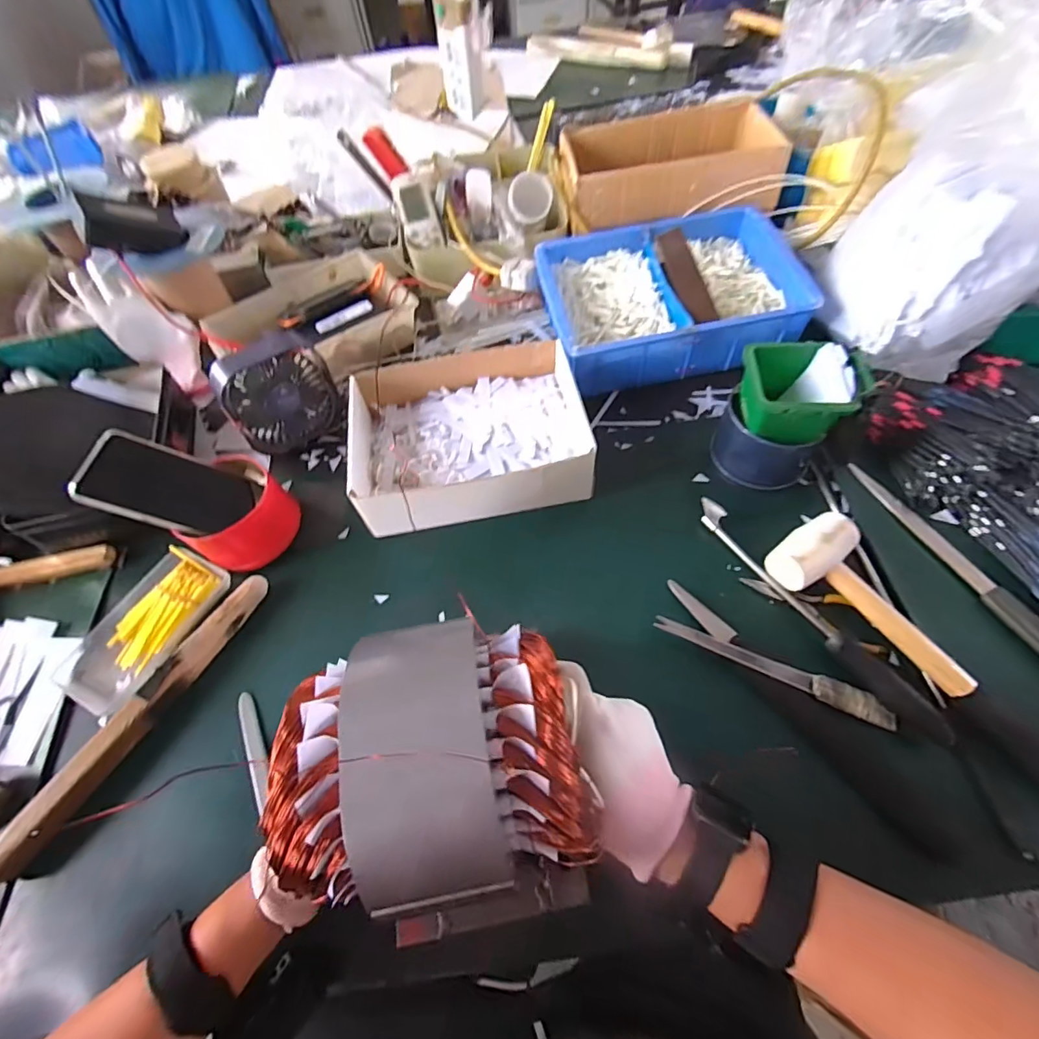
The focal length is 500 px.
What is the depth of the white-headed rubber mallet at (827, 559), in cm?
43.5
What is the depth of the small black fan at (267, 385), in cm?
57.9
